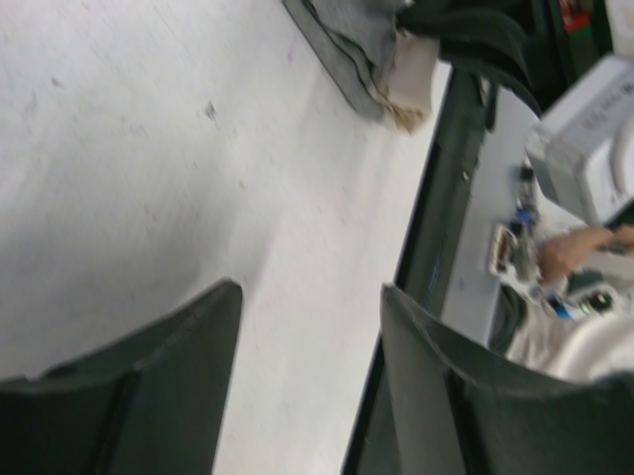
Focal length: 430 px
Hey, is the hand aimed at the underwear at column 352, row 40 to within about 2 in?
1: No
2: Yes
2
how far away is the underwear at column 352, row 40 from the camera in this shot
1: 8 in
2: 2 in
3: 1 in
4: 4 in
1
